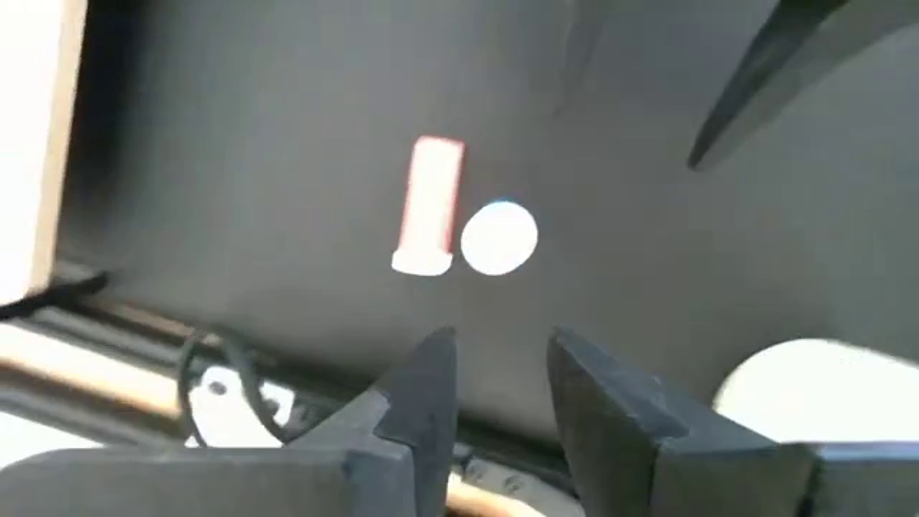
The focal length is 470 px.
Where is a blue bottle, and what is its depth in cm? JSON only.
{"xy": [500, 236], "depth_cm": 18.6}
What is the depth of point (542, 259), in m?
0.249
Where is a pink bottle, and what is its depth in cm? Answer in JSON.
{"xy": [428, 206], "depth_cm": 22.4}
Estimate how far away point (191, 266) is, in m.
0.257
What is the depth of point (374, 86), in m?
0.235
